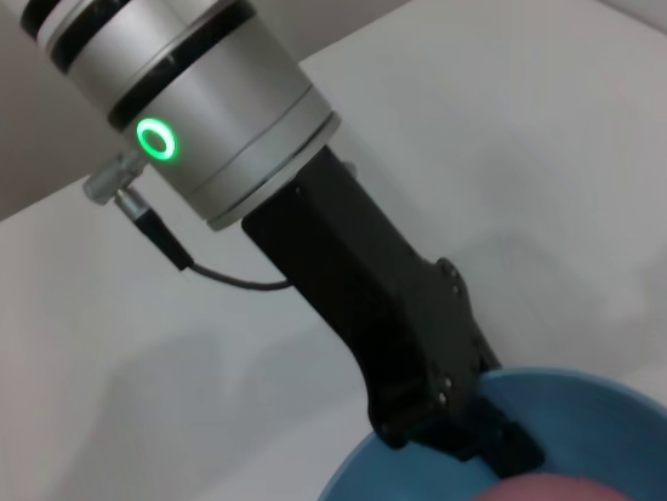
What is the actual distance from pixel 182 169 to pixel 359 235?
0.217 ft

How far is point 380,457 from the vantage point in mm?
338

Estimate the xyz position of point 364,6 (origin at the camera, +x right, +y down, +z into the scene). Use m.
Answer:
(0.036, -0.285, 0.863)

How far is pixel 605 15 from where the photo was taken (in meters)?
0.57

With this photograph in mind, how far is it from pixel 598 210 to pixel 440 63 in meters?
0.21

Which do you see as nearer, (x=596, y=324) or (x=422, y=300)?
(x=422, y=300)

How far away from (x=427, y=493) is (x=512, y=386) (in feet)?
0.25

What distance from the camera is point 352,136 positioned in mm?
568

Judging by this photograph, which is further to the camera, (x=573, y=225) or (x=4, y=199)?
(x=4, y=199)

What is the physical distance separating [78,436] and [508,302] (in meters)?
0.28

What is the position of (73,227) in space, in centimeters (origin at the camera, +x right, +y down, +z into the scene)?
(-21.8, -1.9, 62.6)

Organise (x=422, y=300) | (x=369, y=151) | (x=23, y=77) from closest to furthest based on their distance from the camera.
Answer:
(x=422, y=300), (x=369, y=151), (x=23, y=77)

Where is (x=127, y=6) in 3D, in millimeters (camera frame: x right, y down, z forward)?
(-64, -76, 233)

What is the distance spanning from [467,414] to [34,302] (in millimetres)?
406

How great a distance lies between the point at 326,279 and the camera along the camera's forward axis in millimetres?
268

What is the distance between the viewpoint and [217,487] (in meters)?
0.41

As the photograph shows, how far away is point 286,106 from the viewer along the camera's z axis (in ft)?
0.82

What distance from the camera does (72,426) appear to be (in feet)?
1.58

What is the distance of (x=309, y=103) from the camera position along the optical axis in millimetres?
258

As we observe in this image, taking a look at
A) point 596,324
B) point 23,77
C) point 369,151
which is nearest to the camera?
point 596,324

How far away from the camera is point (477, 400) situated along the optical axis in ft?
0.96

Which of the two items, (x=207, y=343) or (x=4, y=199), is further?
(x=4, y=199)

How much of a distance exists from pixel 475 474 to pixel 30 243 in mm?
441
